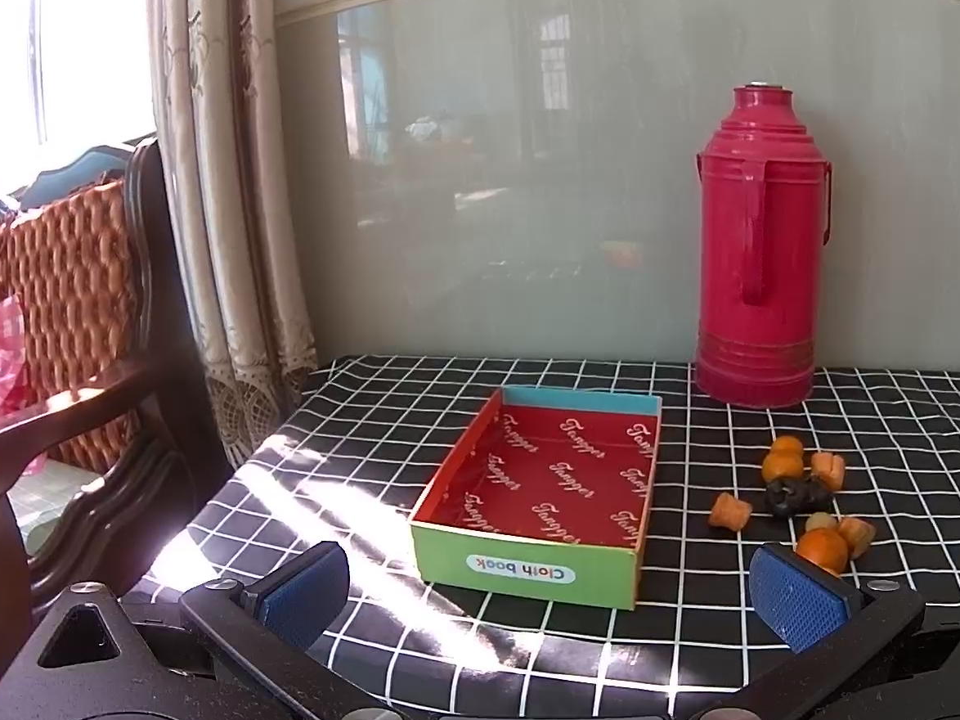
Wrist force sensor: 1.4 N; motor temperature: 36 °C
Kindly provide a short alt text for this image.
Gripper before a checked tablecloth with an open box, a tall flask and small orange items.
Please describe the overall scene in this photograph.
A table covered with a black and white checked cloth holds an open, empty box with a red interior, a tall pinkish-red flask and a cluster of small orange and dark items. A wooden chair with a woven back and a pale curtain are visible on the left, beside a bright window. The two blue-padded fingers of a gripper extend into the view from the bottom.
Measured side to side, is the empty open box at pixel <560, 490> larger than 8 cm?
yep
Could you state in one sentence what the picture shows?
The picture shows a gripper facing a sunlit table on which an open box, a pinkish-red flask and several small orange and dark objects rest on a checked cloth.
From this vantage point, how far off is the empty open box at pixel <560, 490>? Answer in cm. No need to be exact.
about 55 cm
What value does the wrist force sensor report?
1.4 N
